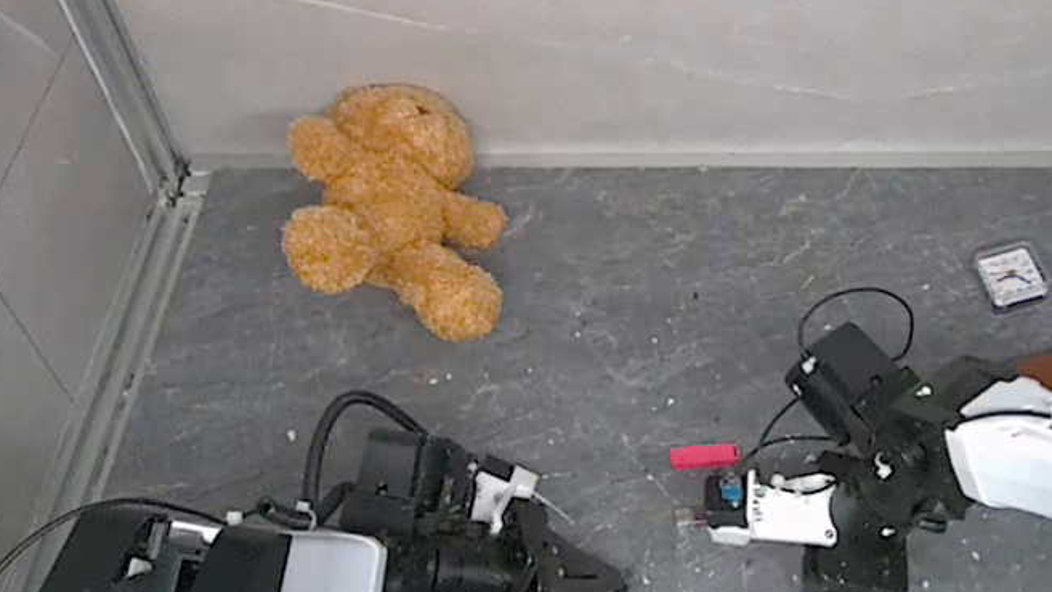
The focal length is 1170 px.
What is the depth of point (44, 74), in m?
1.063
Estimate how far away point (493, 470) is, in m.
0.919
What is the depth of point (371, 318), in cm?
109.7
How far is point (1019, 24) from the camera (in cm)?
113.8
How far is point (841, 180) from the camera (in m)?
1.218
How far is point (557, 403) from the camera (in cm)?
104.7
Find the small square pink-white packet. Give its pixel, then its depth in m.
(1012, 275), 1.112 m
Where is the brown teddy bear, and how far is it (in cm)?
(392, 161), 111.3 cm
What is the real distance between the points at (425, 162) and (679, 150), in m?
0.278
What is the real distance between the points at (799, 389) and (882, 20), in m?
0.485
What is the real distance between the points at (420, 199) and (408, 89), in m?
0.130
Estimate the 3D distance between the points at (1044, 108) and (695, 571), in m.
0.616
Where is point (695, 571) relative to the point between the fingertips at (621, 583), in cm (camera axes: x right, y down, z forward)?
5.7, 0.3, 4.2
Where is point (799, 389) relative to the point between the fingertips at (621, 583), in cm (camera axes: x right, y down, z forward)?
12.4, -16.1, -11.4
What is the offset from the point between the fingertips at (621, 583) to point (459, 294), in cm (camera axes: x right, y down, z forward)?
-14.8, -21.8, 13.0
